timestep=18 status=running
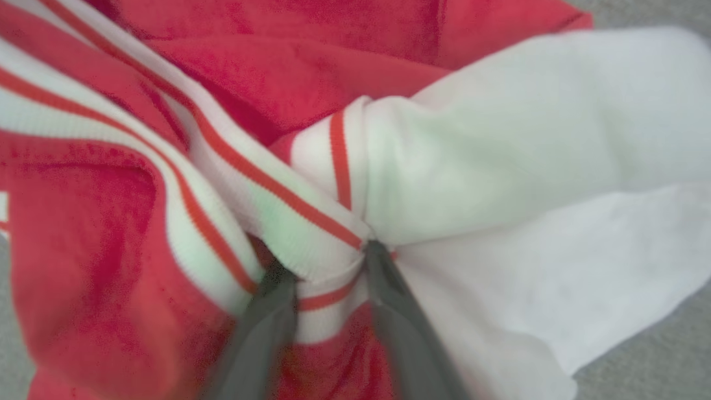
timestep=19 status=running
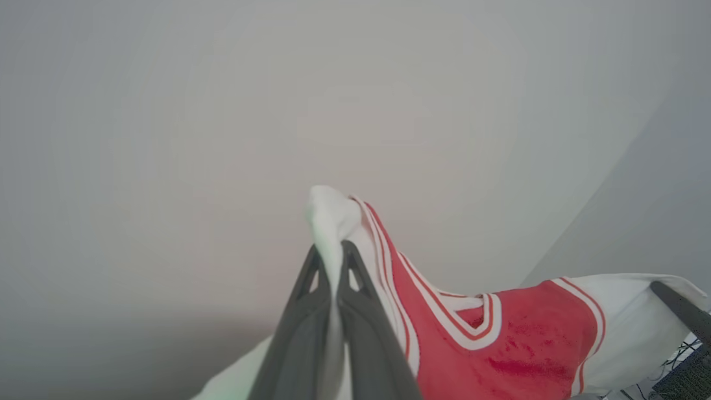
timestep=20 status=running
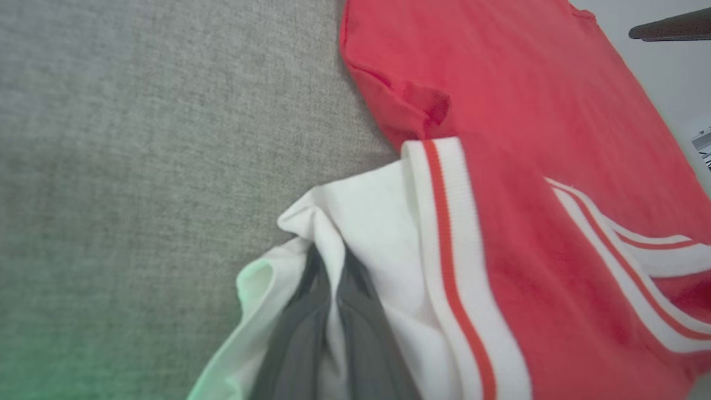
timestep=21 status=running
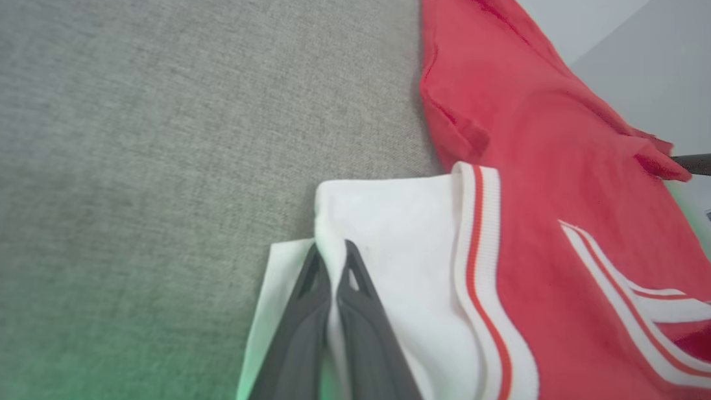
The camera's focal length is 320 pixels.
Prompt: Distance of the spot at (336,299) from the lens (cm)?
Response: Approximately 7.5 cm.

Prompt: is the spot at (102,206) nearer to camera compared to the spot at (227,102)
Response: yes

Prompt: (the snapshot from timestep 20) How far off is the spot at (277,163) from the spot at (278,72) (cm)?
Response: Roughly 2.9 cm.

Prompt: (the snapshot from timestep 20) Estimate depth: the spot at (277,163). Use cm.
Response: The spot at (277,163) sits about 8.4 cm away.

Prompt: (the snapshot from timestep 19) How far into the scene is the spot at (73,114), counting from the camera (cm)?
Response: About 23.4 cm from the camera.

